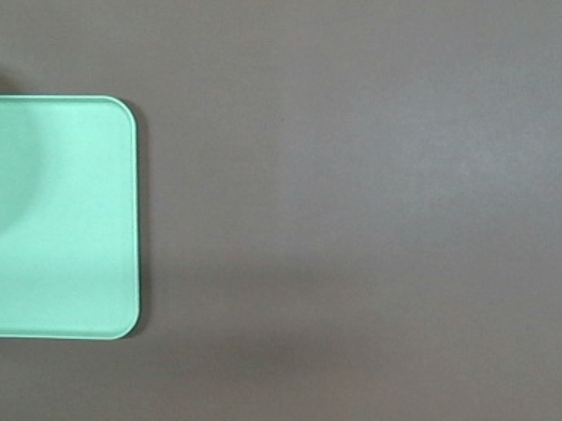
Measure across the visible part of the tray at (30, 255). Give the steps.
Actual span ≈ 26.8 cm
Opposite edges: (5, 96), (5, 336)
Span in pixels = 336 - 96 = 240 px
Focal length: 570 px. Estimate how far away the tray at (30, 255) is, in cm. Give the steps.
Depth = focal length · actual span / span in pixels = 570 · 26.8 / 240 = 63.6 cm
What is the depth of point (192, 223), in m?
0.622
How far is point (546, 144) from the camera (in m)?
0.599
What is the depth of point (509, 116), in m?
0.598
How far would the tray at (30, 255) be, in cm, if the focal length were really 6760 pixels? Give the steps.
Depth = focal length · actual span / span in pixels = 6760 · 26.8 / 240 = 754.9 cm
